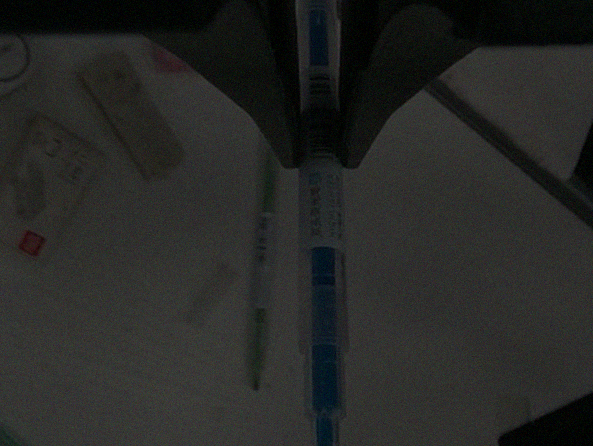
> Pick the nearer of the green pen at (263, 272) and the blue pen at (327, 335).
blue pen
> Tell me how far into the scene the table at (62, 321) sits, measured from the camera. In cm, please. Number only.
28.1
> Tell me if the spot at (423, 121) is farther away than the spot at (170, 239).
yes
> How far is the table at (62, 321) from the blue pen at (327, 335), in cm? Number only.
19.4
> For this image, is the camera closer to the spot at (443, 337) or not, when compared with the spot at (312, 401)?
no
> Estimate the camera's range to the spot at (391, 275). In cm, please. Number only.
37.1
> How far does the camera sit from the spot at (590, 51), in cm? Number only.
43.1
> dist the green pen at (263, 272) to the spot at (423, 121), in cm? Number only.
13.0
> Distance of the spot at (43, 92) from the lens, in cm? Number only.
26.7
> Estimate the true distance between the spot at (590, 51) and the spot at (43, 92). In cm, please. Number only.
34.9
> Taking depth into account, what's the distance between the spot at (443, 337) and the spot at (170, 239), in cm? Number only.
19.0
